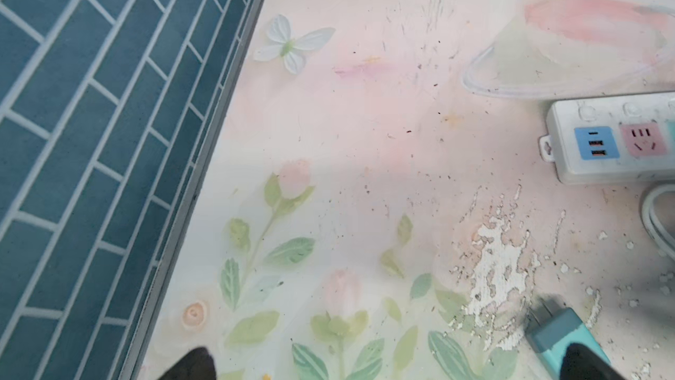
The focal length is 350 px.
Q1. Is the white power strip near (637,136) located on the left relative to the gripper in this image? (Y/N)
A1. N.

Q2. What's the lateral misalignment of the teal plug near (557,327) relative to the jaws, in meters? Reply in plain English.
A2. The arm's lateral step to align the jaws with the teal plug near (557,327) is 0.137 meters to the right.

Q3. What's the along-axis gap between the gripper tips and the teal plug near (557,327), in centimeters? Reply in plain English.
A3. Ignoring sideways offset, the teal plug near (557,327) is ahead of the fingertips along the approach axis by 13.0 centimeters.

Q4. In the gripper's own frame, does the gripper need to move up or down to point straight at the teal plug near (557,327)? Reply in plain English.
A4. In the gripper's own frame, pointing straight at the teal plug near (557,327) requires the gripper to move down.

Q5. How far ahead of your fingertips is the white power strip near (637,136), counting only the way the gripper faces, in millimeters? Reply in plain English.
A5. Projected onto the approach axis, the distance from the fingertips to the white power strip near (637,136) comes to 245 millimeters.

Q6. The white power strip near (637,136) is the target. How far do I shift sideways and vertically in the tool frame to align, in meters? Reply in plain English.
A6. Aligning the claw with the white power strip near (637,136) in the gripper's frame takes 0.242 meters to the right and 0.055 meters down.

